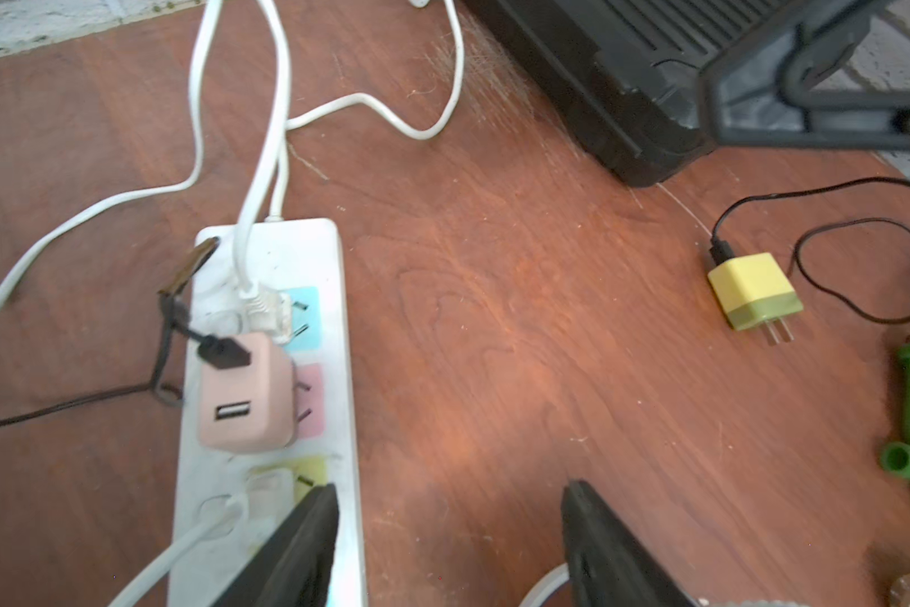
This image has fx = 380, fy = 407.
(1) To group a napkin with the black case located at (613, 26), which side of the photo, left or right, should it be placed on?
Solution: Right.
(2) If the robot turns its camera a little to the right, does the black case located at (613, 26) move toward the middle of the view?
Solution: Yes.
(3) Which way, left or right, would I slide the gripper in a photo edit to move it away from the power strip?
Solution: Right.
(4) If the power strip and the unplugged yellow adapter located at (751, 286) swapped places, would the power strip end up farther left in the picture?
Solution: No.
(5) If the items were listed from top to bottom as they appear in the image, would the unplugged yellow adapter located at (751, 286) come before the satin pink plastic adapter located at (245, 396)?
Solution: Yes.
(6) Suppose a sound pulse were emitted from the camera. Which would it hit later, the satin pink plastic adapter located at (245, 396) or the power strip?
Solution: The power strip.
